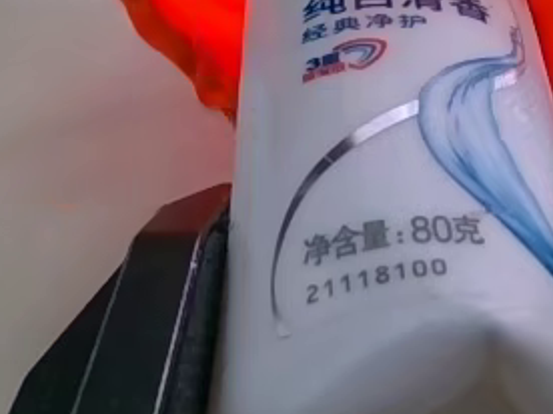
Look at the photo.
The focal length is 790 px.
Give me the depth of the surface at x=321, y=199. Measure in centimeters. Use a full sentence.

The range from the camera to the surface at x=321, y=199 is 7.0cm.

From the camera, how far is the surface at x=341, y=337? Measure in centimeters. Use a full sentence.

The surface at x=341, y=337 sits 6.2cm from the camera.

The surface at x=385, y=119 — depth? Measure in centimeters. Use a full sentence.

The surface at x=385, y=119 appears at a camera distance of 7.3cm.

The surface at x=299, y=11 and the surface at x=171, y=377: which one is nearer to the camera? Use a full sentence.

Of the surface at x=171, y=377 and the surface at x=299, y=11, the one nearer the lens is the surface at x=171, y=377.

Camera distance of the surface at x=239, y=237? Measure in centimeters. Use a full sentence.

The distance between the lens and the surface at x=239, y=237 is 7.5cm.

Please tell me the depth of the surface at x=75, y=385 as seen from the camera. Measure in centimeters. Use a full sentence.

The surface at x=75, y=385 is at a depth of 6.2cm.

